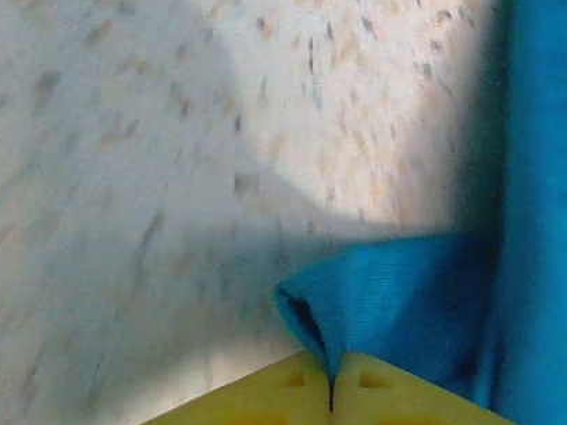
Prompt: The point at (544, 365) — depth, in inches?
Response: around 4.4 inches

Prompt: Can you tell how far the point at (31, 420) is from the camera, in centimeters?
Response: around 8.9 centimeters

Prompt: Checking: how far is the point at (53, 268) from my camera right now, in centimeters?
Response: around 8.8 centimeters

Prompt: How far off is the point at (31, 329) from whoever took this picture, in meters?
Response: around 0.088 meters

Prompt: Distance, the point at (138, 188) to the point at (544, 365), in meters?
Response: around 0.089 meters

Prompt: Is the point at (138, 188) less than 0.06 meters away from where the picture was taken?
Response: no

